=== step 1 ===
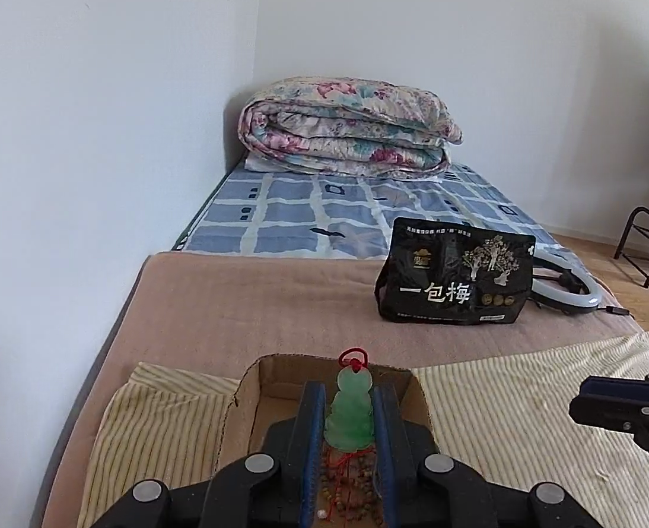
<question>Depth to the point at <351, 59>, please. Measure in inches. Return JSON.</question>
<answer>{"answer_in": 56.6}</answer>
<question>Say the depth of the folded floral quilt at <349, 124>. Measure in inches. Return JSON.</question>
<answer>{"answer_in": 44.8}</answer>
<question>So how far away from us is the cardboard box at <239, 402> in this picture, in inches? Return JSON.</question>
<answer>{"answer_in": 12.2}</answer>
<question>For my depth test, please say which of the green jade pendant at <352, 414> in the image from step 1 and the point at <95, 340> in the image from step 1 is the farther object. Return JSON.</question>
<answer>{"answer": "point at <95, 340> in the image from step 1"}</answer>
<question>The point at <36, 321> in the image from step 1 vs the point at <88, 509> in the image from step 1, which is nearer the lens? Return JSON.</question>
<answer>{"answer": "point at <88, 509> in the image from step 1"}</answer>
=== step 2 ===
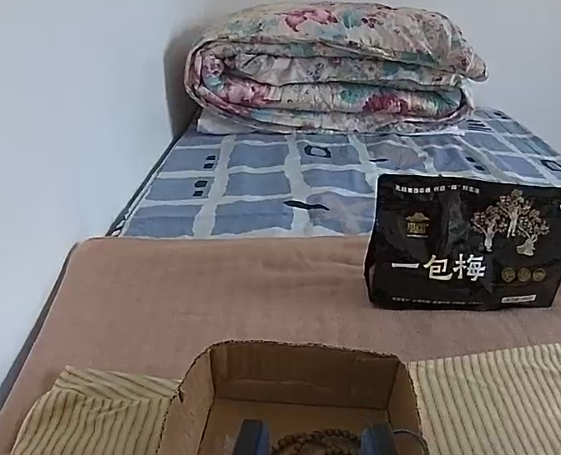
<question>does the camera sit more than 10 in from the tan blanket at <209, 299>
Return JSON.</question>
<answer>{"answer": true}</answer>
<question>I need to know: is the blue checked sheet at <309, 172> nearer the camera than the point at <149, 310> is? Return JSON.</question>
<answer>{"answer": false}</answer>
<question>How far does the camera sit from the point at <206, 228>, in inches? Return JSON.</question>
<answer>{"answer_in": 31.3}</answer>
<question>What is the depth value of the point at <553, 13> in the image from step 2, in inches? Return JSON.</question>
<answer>{"answer_in": 61.3}</answer>
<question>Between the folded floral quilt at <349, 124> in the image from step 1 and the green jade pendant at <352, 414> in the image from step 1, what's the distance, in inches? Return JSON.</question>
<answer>{"answer_in": 45.1}</answer>
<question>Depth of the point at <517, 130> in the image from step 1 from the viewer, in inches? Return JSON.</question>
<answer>{"answer_in": 62.9}</answer>
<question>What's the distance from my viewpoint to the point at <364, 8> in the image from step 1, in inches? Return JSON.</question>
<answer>{"answer_in": 51.6}</answer>
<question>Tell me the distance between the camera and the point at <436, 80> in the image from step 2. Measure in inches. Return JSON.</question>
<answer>{"answer_in": 48.3}</answer>
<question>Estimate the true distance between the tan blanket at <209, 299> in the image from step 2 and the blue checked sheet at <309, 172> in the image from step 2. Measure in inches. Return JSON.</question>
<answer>{"answer_in": 18.8}</answer>
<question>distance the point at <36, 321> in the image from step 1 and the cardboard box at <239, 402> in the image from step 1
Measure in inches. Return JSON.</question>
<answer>{"answer_in": 9.2}</answer>
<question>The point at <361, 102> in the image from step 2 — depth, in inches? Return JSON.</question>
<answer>{"answer_in": 49.6}</answer>
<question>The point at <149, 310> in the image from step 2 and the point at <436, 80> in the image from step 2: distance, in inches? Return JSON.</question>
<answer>{"answer_in": 38.2}</answer>
